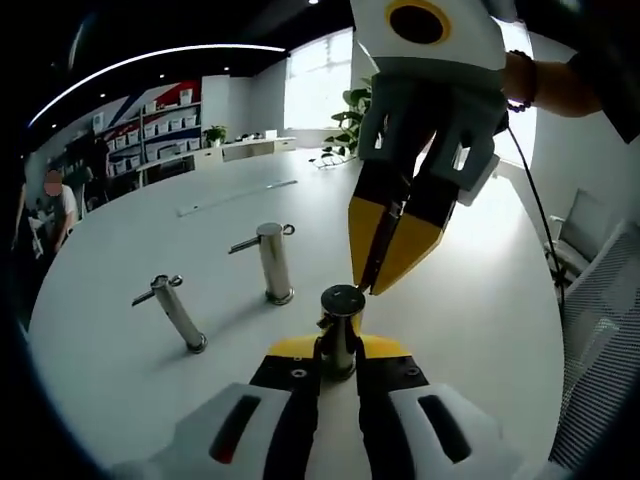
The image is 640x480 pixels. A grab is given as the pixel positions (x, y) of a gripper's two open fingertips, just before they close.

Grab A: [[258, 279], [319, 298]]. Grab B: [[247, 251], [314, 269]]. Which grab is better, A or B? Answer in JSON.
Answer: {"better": "B", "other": "finger_hits_object"}

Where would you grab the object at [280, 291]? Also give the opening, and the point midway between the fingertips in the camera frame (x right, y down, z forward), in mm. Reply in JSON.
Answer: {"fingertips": [[250, 261], [293, 269]], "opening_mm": 37, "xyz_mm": [-48, 17, 157]}

